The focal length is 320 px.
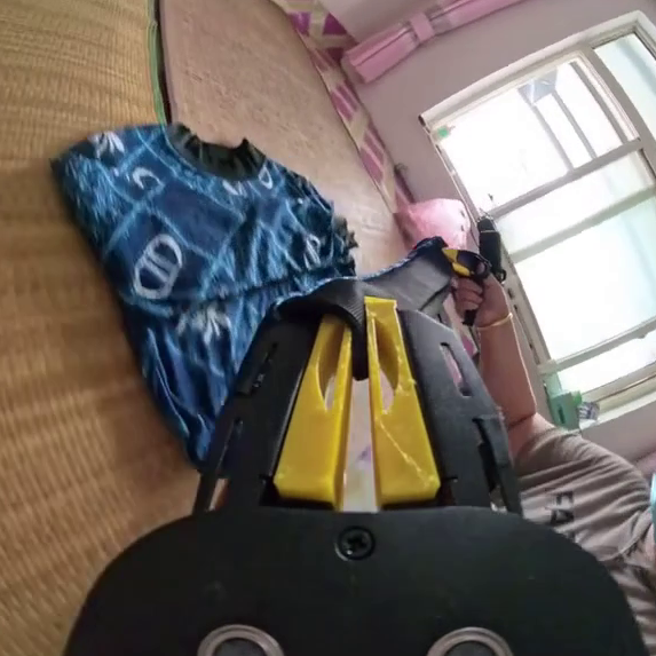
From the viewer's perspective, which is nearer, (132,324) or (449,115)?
(132,324)

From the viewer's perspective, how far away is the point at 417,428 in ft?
0.25

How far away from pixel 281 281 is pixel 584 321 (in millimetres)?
2249

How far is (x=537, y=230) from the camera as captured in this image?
1838 millimetres

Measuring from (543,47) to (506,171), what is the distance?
99.8 cm

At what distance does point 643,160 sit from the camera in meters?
1.28

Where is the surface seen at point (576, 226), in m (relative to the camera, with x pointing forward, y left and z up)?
(1.692, -1.671, 0.664)

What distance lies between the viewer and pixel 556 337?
6.319ft

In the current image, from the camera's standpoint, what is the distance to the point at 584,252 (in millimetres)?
1716

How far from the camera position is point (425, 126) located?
1.91m

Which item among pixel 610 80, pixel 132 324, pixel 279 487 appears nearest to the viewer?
pixel 279 487

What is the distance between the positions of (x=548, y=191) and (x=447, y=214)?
1.02 m

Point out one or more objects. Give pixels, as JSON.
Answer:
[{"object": "blue long sleeve", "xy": [196, 258]}, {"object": "window", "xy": [602, 218]}]

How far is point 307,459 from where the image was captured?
0.237 ft

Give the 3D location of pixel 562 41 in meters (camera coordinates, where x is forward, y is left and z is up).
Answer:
(1.270, -1.591, 1.983)

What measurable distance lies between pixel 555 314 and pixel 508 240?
0.63m

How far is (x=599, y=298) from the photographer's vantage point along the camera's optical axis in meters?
1.73

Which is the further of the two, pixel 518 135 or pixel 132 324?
pixel 518 135
